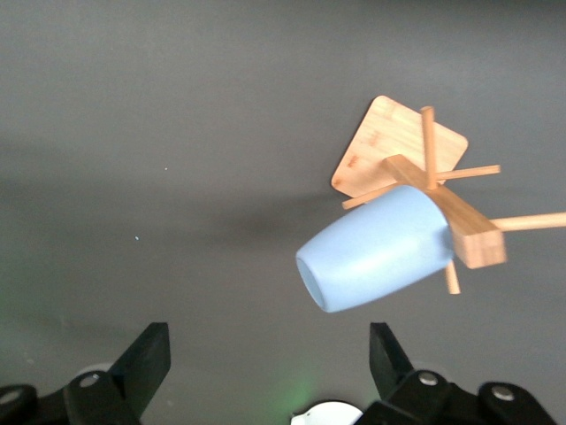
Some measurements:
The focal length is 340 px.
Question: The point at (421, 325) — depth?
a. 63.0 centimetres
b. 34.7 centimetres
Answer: a

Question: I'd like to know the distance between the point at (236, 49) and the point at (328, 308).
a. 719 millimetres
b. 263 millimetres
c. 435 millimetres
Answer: c

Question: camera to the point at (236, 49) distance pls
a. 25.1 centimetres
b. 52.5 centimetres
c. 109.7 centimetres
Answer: b

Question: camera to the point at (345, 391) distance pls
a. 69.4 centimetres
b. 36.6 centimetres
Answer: a

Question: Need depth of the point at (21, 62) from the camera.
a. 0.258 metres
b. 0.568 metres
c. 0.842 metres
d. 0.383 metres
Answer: b

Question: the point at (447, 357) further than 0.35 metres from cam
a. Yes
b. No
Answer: a

